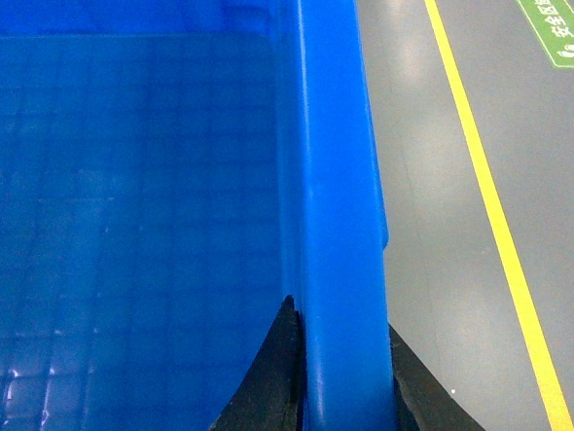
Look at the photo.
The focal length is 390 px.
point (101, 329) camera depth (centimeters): 22.4
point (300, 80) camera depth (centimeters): 8.8
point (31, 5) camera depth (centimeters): 26.4
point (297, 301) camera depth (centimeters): 8.6
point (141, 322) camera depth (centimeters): 22.5
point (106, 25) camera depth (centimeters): 27.9
